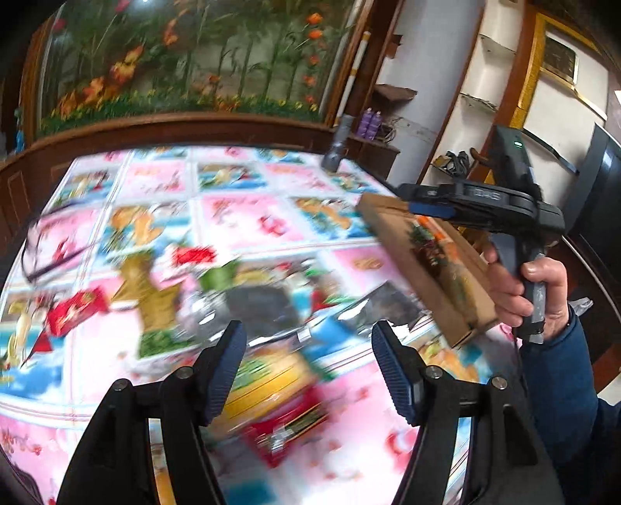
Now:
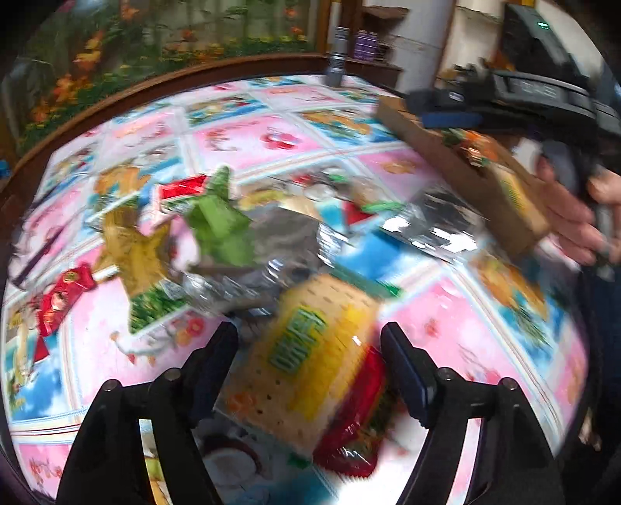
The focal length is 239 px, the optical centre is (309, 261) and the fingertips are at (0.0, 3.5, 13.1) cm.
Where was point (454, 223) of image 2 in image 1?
[400, 315]
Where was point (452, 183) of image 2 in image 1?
[408, 280]
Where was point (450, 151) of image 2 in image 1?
[411, 253]
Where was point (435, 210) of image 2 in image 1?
[385, 305]
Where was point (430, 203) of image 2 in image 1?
[382, 299]
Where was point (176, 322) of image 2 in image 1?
[177, 357]
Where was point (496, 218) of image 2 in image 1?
[440, 311]
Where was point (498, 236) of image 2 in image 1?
[440, 327]
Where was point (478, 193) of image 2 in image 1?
[428, 289]
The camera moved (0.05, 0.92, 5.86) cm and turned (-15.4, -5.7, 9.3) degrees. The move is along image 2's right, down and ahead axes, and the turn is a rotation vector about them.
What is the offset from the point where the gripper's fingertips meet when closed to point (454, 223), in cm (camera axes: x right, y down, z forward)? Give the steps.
Same point in image 1: (400, 315)
Lens distortion: too large to triangulate
Depth: about 16.1 cm
Right of the camera: about 11.4 cm
Down from the camera: about -2.9 cm
From the fingertips = (right, down, depth) - fingertips = (11.4, -2.9, 16.1) - (0.0, 3.5, 13.1) = (11.4, -6.4, 3.0) cm
Between the fingers? no
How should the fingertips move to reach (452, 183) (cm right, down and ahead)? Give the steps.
Same point in image 1: (408, 280)
Lens distortion: too large to triangulate
Depth: about 21.8 cm
Right of the camera: about 15.7 cm
Down from the camera: about -8.5 cm
From the fingertips = (right, down, depth) - fingertips = (15.7, -8.5, 21.8) - (0.0, 3.5, 13.1) = (15.7, -12.0, 8.7) cm
Between the fingers? no
